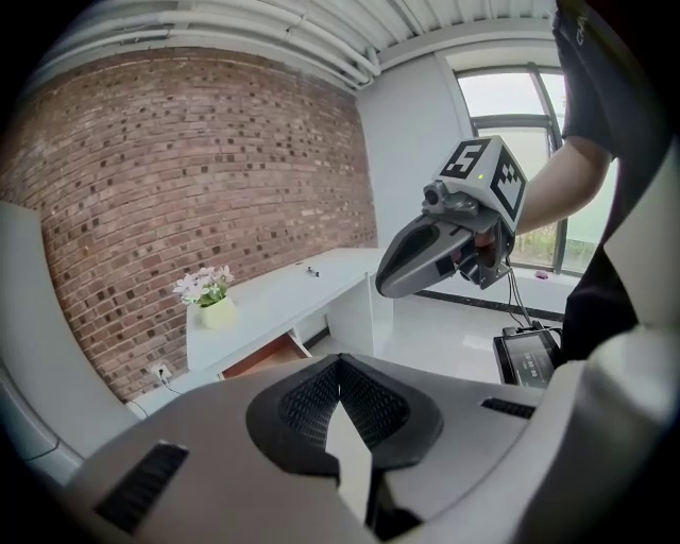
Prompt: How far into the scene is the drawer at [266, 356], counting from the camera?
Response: 0.59 meters

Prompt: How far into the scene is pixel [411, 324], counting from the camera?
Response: 1.43 meters

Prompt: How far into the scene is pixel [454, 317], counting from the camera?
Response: 1.40 meters

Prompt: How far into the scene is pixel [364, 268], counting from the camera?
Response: 0.86 meters

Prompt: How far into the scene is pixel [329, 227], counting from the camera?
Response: 1.44 meters

